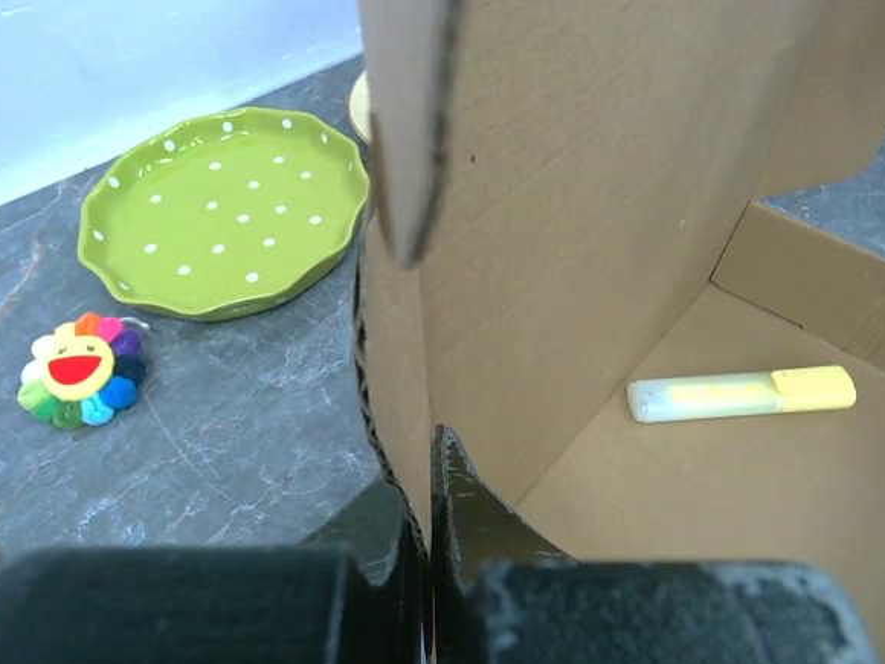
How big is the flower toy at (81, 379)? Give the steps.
True span: about 7.0 cm
Edge pixels: (74, 428), (93, 312)
Apparent span = sqrt((93 - 74)^2 + (428 - 312)^2) = 118 px
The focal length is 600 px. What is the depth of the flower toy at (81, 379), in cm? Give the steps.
Depth = focal length * true span / apparent span = 600 * 7.0 / 118 = 35.6 cm
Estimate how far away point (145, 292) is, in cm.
37.4
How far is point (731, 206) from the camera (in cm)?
30.3
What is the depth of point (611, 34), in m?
0.138
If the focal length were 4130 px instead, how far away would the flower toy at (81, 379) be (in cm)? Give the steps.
Depth = focal length * true span / apparent span = 4130 * 7.0 / 118 = 245.0 cm
